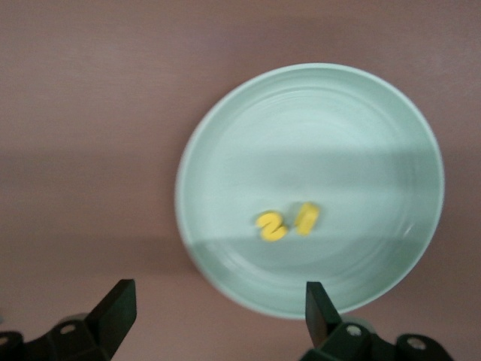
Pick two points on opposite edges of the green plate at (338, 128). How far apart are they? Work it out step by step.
Real size: about 20.0 cm
Opposite edges: (176, 209), (444, 171)
Apparent size = sqrt((444 - 176)^2 + (209 - 171)^2) = 271 px
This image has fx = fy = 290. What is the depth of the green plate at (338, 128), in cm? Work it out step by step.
Distance = focal length * real size / apparent size = 290 * 20.0 / 271 = 21.4 cm
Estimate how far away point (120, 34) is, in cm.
21.8
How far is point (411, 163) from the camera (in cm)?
22.1
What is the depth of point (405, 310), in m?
0.27
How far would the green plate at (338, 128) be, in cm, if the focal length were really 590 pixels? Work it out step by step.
Distance = focal length * real size / apparent size = 590 * 20.0 / 271 = 43.5 cm
